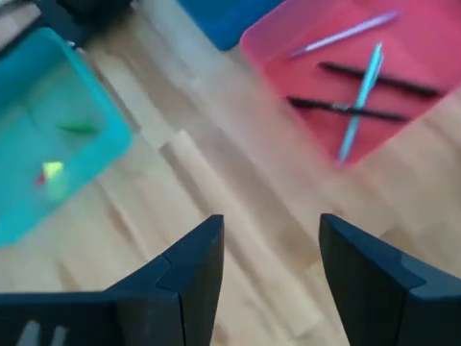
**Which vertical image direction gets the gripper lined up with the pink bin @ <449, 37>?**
up

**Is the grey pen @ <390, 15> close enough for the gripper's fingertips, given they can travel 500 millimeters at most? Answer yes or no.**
yes

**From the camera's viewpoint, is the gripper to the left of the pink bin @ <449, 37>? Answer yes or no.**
yes

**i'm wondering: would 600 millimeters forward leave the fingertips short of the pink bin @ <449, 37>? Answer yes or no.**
no

